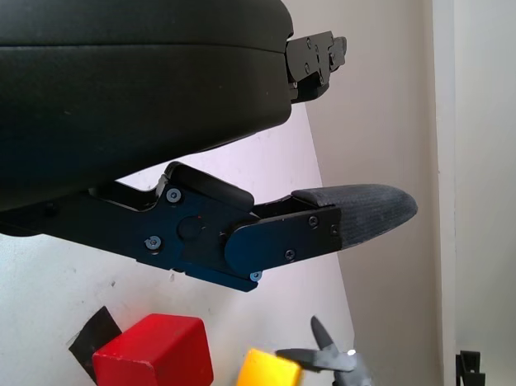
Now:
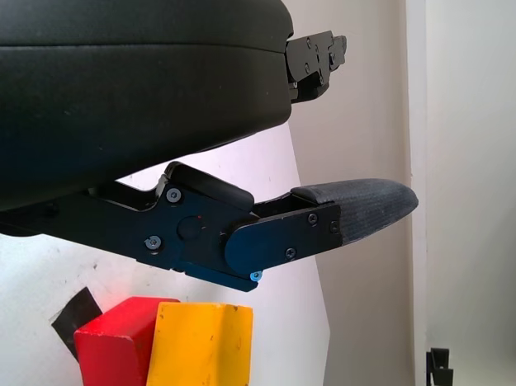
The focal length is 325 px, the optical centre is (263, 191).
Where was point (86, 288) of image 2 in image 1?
[104, 307]
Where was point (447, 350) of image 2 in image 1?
[477, 354]
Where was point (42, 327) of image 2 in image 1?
[59, 351]
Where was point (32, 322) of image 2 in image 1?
[49, 347]
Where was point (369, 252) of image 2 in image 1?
[393, 253]
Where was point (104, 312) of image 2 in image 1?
[123, 331]
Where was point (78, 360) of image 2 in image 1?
[97, 384]
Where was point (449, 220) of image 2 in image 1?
[479, 218]
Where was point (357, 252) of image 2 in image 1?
[380, 253]
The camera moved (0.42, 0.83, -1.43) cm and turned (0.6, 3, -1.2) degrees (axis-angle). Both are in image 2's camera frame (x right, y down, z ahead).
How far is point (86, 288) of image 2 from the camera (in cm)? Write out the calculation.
Same point in image 1: (104, 307)
Lens distortion: small
With the camera's turn undone = (104, 307) rotated by (-0.6, -3, 1.2) degrees = (79, 311)
Disparity in y = 311 - 288 = 23 px
Pixels from centre = 311 - 191 = 120 px
Depth = (focal length * move down - pixels from centre * move ahead) / disparity = (325 * 0.83 - 120 * (-1.43)) / 23 = (269.75 - (-171.6)) / 23 = 441.35 / 23 = 19.2 cm
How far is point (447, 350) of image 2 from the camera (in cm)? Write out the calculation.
Same point in image 1: (477, 354)
Lens distortion: small
With the camera's turn undone = (477, 354) rotated by (-0.6, -3, 1.2) degrees = (451, 357)
Disparity in y = 357 - 350 = 7 px, too small to triangulate
Depth by eye ~ 82.2 cm
